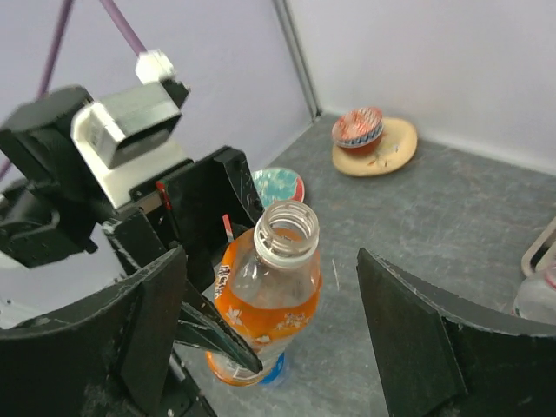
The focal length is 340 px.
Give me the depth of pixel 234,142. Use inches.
The depth is 36.1 inches.
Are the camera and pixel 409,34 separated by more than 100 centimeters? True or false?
false
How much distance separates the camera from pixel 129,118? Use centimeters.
Roughly 17.1 centimeters.
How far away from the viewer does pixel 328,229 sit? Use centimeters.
71.4 centimeters, roughly.
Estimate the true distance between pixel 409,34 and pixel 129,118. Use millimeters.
Just about 669 millimeters.
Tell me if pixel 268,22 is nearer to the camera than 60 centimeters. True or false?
false
